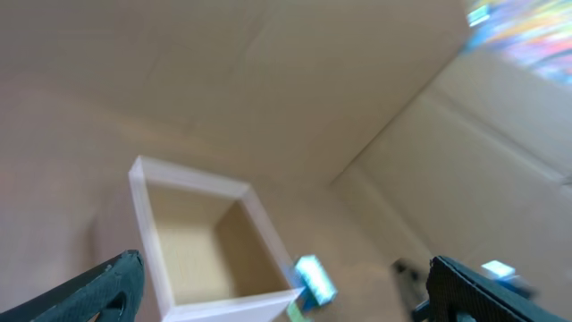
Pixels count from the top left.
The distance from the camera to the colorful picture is 889 mm.
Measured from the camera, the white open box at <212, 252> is 467 mm away.
